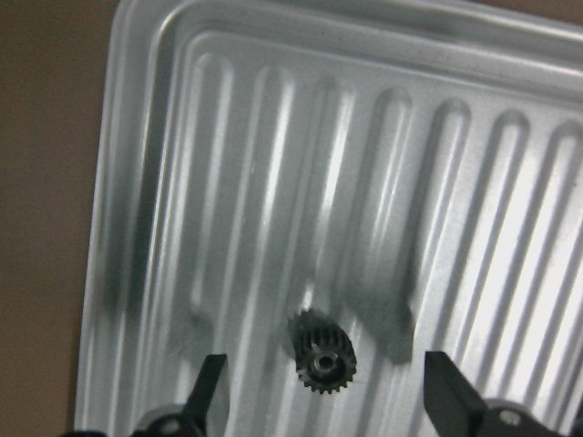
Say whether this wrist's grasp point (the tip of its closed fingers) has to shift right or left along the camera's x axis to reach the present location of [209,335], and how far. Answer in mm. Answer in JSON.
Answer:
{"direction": "left", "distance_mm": 43}

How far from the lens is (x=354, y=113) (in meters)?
0.142

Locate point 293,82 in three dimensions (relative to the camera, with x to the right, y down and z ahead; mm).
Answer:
(0, -45, 140)

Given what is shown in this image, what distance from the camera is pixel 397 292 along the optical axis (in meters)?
0.155

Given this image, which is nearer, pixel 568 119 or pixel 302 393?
pixel 568 119

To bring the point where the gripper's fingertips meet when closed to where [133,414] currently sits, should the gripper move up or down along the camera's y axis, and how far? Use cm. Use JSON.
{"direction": "down", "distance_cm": 1.8}

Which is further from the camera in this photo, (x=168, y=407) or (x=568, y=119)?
(x=168, y=407)

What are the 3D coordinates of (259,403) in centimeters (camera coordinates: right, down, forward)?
(-1.3, 7.2, 16.4)

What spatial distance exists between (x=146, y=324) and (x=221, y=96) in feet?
0.286

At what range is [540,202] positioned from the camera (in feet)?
0.486

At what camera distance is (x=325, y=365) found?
0.497 ft

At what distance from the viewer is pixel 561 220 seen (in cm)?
15.0

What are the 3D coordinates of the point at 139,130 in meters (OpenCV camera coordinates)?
(-0.051, -0.029, 0.141)

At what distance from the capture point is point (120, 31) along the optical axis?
128 millimetres

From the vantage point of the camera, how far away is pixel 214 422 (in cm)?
12.3

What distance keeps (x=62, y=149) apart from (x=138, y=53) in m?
0.044

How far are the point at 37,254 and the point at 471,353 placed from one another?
6.47 inches

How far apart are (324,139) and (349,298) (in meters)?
0.058

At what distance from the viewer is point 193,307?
15.6cm

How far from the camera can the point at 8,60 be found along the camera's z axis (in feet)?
0.461

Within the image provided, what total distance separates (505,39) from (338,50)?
0.053 m

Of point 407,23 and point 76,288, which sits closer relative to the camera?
point 407,23

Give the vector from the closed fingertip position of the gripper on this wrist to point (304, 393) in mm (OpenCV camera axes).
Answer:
(-7, 10, 3)

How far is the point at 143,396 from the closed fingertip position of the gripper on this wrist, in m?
0.070

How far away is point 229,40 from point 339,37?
0.036 metres
